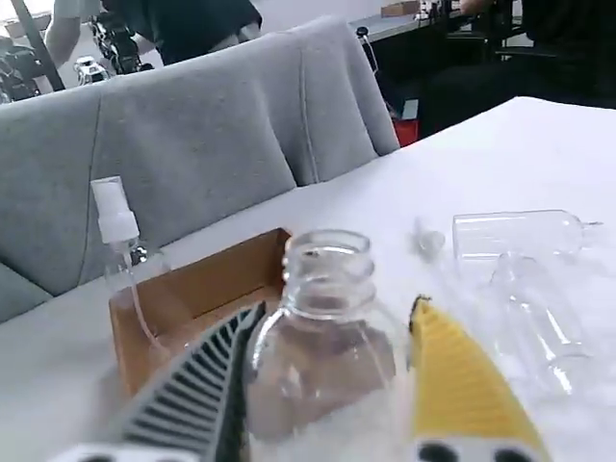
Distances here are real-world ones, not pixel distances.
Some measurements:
How far do you reckon pixel (x=149, y=204) is from pixel (x=602, y=294)?
Answer: approximately 0.423 metres
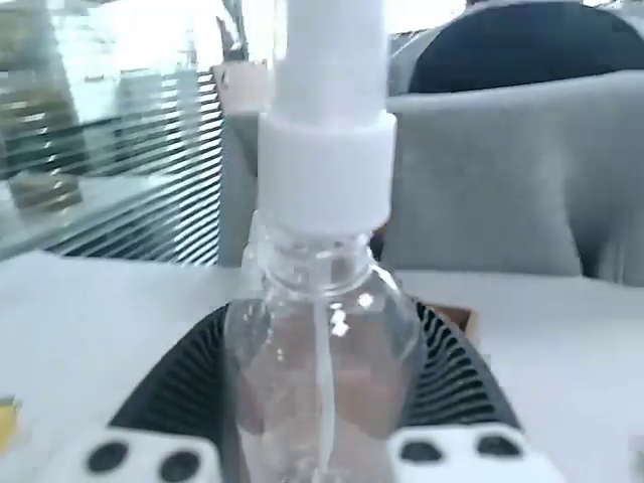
How far do you reckon pixel (x=344, y=148) is from pixel (x=311, y=65)?
Answer: approximately 0.014 metres
